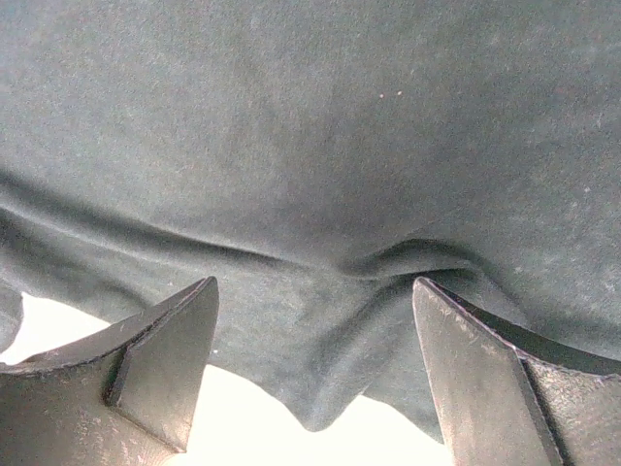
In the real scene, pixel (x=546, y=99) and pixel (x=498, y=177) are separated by 0.03 meters, point to point.
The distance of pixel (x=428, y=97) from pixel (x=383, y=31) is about 0.03 meters.
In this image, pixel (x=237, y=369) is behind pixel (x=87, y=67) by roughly 0.11 meters.
